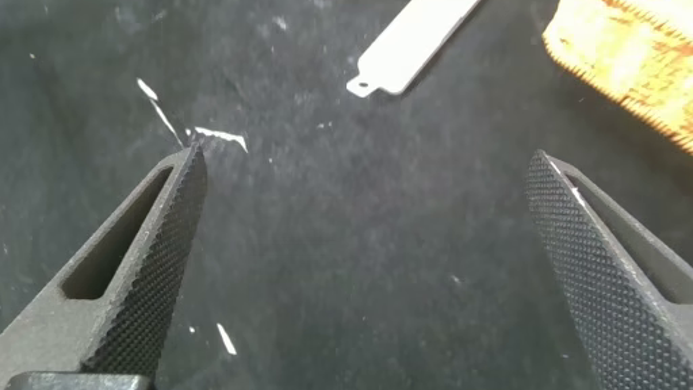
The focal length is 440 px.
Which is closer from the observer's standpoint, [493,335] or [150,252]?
[150,252]

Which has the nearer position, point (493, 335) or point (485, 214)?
point (493, 335)

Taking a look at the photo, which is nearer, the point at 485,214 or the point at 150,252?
the point at 150,252

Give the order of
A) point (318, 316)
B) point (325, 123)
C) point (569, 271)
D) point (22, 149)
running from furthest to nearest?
point (22, 149), point (325, 123), point (318, 316), point (569, 271)

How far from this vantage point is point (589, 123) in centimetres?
26.0

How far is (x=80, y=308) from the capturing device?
74 millimetres

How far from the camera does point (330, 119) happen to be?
0.979ft

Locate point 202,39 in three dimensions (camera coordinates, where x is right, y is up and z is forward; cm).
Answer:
(-11.8, 12.7, 35.4)

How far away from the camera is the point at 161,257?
9.2 centimetres

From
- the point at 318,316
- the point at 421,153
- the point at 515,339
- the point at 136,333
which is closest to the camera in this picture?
the point at 136,333

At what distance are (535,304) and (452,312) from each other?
42mm

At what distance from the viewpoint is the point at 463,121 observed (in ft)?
0.91

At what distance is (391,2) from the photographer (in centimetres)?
32.8

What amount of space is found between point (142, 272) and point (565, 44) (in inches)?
11.03

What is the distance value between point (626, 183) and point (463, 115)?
9.7 centimetres

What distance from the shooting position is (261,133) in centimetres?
30.5

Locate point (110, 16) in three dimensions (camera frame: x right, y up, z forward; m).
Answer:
(-0.216, 0.163, 0.389)

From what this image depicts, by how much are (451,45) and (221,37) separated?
182 millimetres

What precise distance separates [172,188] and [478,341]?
0.598ft

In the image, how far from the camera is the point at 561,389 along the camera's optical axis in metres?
0.21

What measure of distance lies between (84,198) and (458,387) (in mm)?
280

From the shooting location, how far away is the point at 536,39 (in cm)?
28.9

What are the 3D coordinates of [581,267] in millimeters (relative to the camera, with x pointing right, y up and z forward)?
(53, -16, 101)
